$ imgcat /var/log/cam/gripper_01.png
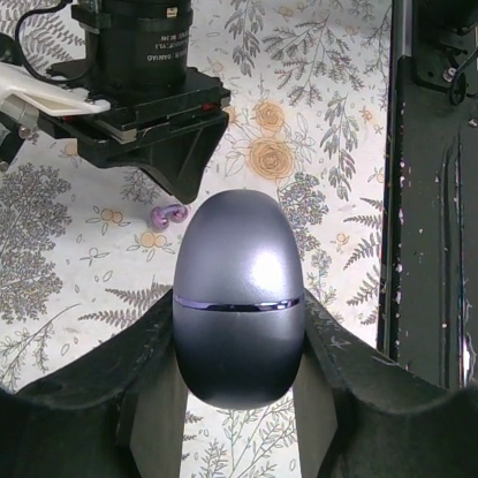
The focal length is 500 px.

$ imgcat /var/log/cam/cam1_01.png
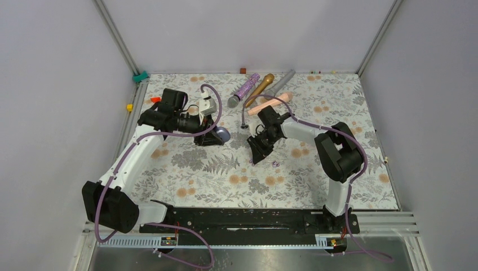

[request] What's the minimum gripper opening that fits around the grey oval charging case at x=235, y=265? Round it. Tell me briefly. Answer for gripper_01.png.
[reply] roughly 3 centimeters
